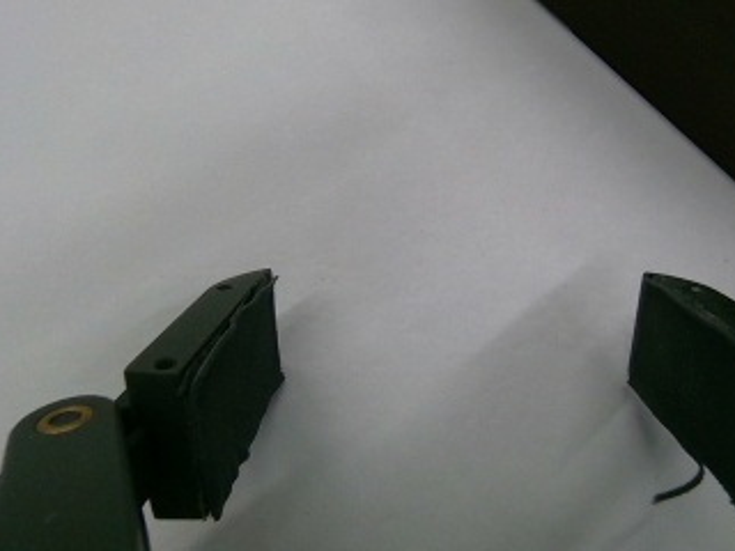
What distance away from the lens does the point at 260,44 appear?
0.143 m

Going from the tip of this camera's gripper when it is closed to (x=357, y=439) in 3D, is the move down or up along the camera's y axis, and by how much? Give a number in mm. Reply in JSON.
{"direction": "down", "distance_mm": 26}

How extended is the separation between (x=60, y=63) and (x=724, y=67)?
168 millimetres

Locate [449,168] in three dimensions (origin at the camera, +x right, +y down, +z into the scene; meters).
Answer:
(0.021, -0.027, 0.125)

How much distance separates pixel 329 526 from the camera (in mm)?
97

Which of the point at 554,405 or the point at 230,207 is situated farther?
the point at 230,207

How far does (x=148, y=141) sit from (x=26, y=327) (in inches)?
2.05

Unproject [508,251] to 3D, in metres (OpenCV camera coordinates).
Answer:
(0.034, -0.006, 0.116)

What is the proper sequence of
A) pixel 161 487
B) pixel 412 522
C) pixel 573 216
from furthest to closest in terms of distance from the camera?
1. pixel 573 216
2. pixel 412 522
3. pixel 161 487

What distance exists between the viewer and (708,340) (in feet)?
0.224

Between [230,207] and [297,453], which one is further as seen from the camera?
[230,207]

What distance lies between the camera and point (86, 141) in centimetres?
13.3

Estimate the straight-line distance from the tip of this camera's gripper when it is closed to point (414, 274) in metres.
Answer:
0.012

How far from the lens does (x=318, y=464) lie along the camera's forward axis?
102 millimetres

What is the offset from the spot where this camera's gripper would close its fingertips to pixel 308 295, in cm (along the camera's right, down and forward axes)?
(-3.3, -0.3, 0.3)

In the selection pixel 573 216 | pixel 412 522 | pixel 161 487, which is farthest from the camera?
pixel 573 216

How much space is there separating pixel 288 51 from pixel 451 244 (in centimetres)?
7.3

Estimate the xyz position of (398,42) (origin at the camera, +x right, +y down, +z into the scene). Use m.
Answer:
(0.009, -0.066, 0.141)

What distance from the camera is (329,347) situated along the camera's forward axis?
11.0 centimetres

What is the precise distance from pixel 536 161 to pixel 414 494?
0.085 meters

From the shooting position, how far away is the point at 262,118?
133 mm

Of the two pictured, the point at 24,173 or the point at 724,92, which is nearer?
the point at 724,92

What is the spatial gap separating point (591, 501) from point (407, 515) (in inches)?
1.46

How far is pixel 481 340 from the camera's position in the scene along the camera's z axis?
0.109 meters

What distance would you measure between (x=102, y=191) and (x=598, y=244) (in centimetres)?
12.1

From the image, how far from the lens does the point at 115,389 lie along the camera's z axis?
10.9 cm

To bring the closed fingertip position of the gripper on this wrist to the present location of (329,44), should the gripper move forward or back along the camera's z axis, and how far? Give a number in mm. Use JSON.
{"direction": "forward", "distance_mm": 29}
